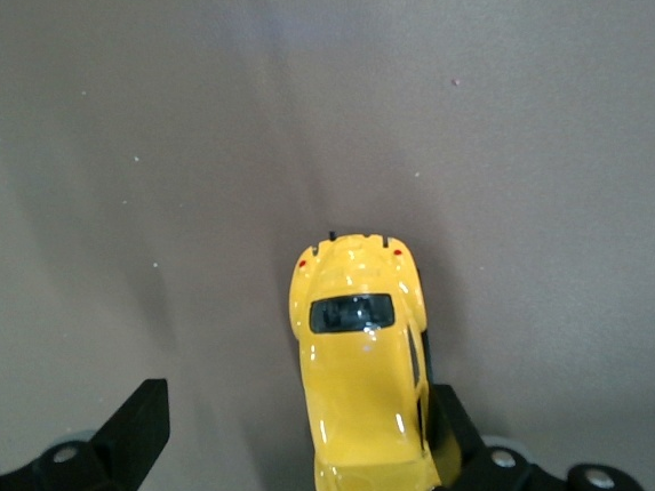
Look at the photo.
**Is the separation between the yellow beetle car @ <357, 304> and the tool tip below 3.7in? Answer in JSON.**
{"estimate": true}

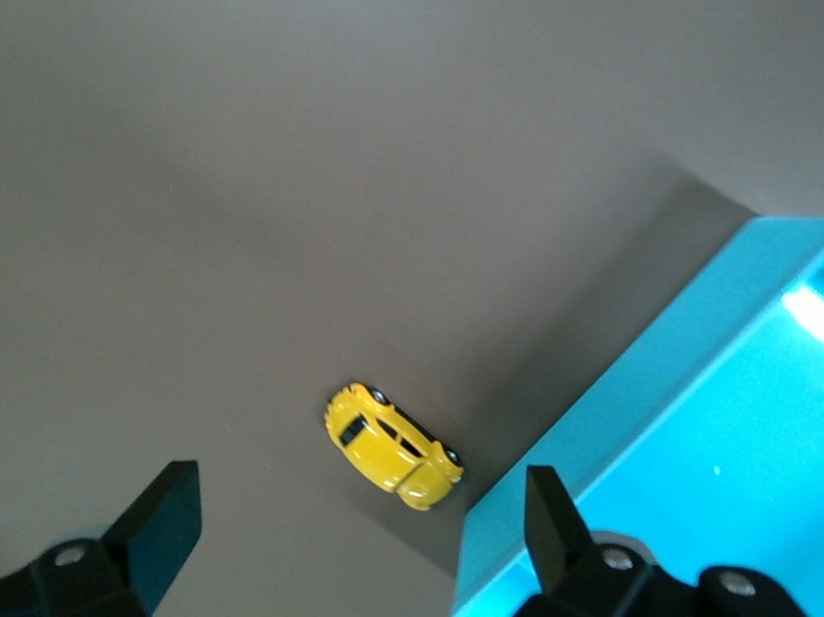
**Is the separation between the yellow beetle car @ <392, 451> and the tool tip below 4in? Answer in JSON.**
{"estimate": false}

